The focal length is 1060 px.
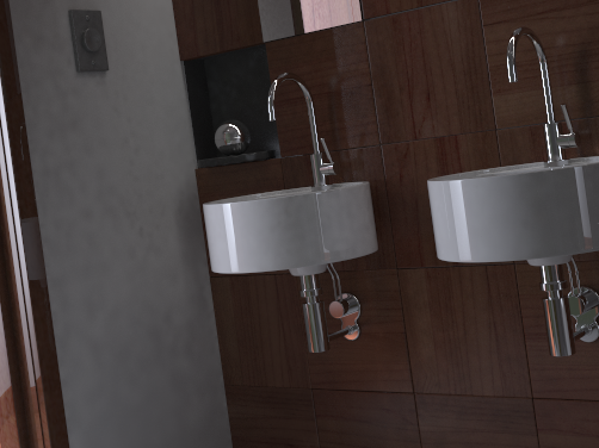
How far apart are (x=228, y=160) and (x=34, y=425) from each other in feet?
2.81

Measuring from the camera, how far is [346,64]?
8.92ft

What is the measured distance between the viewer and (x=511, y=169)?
96.4 inches

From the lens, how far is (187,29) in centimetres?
301

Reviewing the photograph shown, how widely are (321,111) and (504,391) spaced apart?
836 mm

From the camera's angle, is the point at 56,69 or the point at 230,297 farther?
the point at 230,297

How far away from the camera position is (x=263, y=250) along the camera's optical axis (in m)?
2.44

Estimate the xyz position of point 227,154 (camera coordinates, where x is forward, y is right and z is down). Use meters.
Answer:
(2.94, -0.20, -0.19)

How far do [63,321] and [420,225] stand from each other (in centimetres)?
92

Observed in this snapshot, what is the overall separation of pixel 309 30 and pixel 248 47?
0.78ft

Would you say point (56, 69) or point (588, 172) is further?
point (56, 69)

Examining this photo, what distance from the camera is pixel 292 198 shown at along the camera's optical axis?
95.3 inches

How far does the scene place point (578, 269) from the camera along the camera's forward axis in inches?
94.5

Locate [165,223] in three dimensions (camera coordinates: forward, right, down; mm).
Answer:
(2947, -376, -2)

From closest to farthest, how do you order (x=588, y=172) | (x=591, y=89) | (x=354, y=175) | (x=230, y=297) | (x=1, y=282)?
(x=588, y=172) < (x=591, y=89) < (x=1, y=282) < (x=354, y=175) < (x=230, y=297)

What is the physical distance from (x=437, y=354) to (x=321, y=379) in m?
0.37

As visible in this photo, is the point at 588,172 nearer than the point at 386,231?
Yes

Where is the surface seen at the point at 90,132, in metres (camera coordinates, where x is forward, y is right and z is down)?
(2.74, -0.55, -0.24)

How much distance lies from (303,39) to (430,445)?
3.57 feet

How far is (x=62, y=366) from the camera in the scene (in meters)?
2.62

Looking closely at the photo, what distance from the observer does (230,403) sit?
10.2 ft

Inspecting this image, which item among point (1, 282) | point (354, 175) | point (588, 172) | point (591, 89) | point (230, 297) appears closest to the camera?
point (588, 172)

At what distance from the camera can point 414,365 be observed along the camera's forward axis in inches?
107
